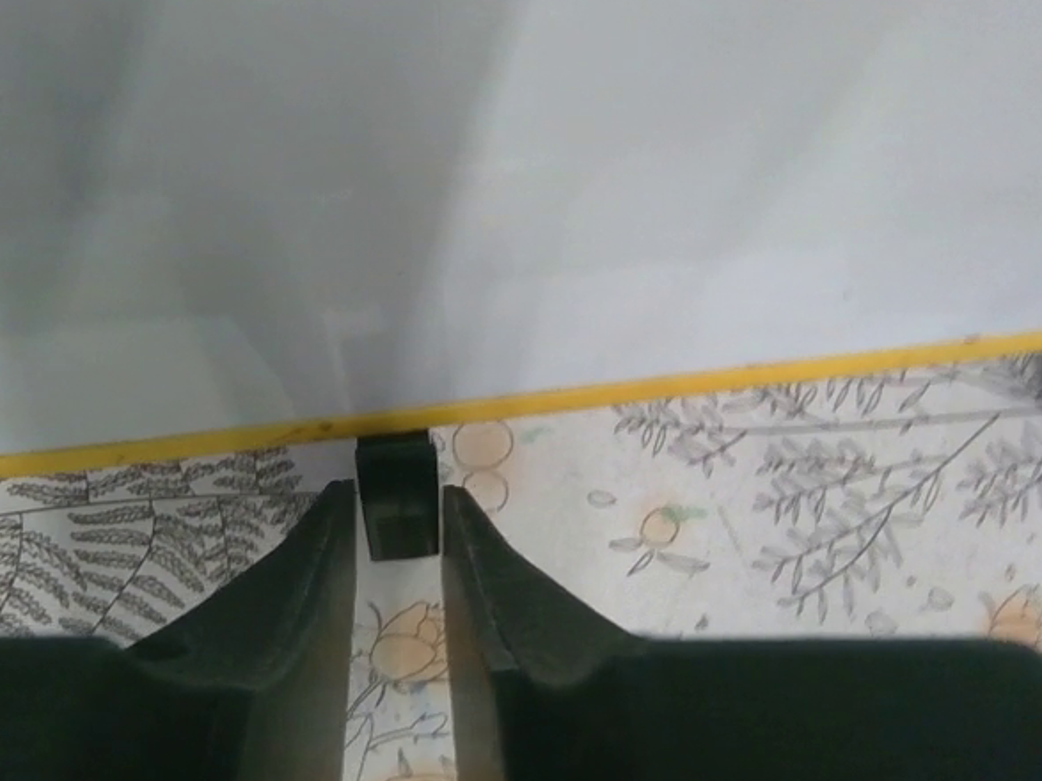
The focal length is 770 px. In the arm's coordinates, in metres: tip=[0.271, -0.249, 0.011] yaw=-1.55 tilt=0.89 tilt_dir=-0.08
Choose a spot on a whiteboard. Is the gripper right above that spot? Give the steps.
Whiteboard: at (455, 222)
Spot straight below the gripper: (403, 503)
Error right in the image ≈ 0.001 m
Error up in the image ≈ 0.043 m
Image right, in the arm's axes = (cos(yaw), sin(yaw)) = (cos(-1.55), sin(-1.55)) = (0.021, -1.000)
Image up, in the arm's axes = (-sin(yaw), cos(yaw)) = (1.000, 0.021)
Move = error right × image right + error up × image up = 0.001 × (0.021, -1.000) + 0.043 × (1.000, 0.021) = (0.043, 0.000) m
New position = tip + move = (0.271, -0.249) + (0.043, 0.000) = (0.314, -0.249) m
Distance to move = √(0.043² + 0.000²) = 0.043 m
Lined up (within 0.02 m)? 0.043 ≥ 0.02, so no
